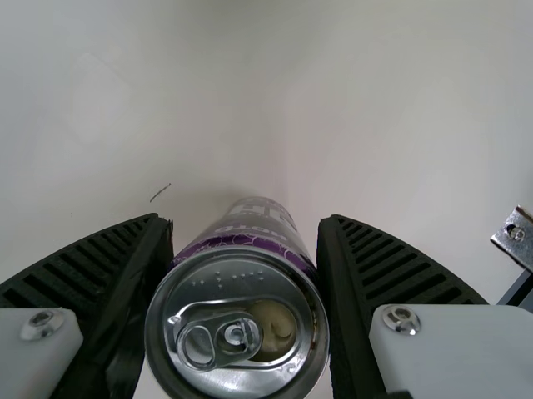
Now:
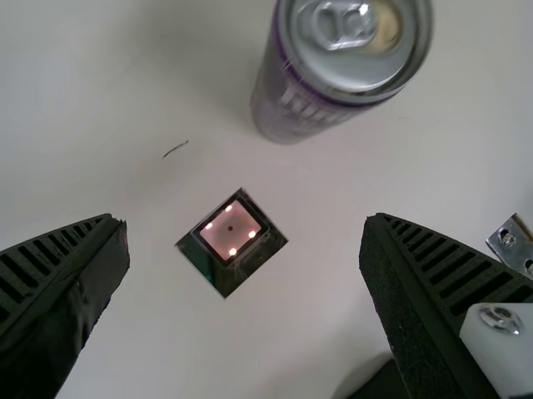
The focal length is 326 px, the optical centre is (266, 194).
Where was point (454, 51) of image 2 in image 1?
[421, 52]
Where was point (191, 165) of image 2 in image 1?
[177, 206]
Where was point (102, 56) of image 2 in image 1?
[84, 119]
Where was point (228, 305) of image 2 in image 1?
hidden
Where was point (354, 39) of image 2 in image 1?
moved
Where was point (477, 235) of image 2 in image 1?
[481, 234]
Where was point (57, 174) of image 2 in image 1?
[57, 232]
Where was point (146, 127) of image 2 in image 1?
[130, 177]
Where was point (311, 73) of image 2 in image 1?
moved
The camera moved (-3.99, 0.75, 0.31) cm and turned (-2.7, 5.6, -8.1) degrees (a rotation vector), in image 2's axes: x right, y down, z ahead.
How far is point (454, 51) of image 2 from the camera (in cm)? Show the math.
Same point in image 1: (421, 52)
Lens distortion: small
Without the rotation = (421, 52) rotated by (2.7, -5.6, 8.1) degrees = (405, 61)
Parallax in x = 405 - 454 = -49 px
Pixels from centre = 405 - 266 = 139 px
Depth = (focal length · move right - pixels from centre · move ahead) / parallax = (326 · (-3.99) - 139 · 0.31) / (-49) = (-1300.74 - 43.09) / (-49) = -1343.83 / (-49) = 27.4 cm
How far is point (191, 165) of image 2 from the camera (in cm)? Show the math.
Same point in image 1: (177, 206)
Lens distortion: small
Without the rotation = (177, 206) rotated by (2.7, -5.6, 8.1) degrees = (142, 175)
Parallax in x = 142 - 191 = -49 px
Pixels from centre = 142 - 266 = -124 px
Depth = (focal length · move right - pixels from centre · move ahead) / parallax = (326 · (-3.99) - (-124) · 0.31) / (-49) = (-1300.74 - (-38.44)) / (-49) = -1262.3 / (-49) = 25.8 cm
